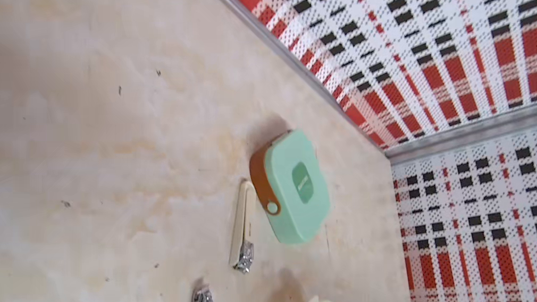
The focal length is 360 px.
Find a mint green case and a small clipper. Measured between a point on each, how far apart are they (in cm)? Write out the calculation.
Mint green case: at (293, 172), depth ≈ 39.3 cm
Small clipper: at (201, 299), depth ≈ 27.7 cm
Difference across the image ≈ 13.8 cm
Depth difference = 39.3 - 27.7 = 11.6 cm
Total distance = √(difference across the image² + depth difference²) = √(13.8² + 11.6²) = 18.0 cm
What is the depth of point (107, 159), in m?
0.25
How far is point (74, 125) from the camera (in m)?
0.23
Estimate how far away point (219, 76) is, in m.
0.37
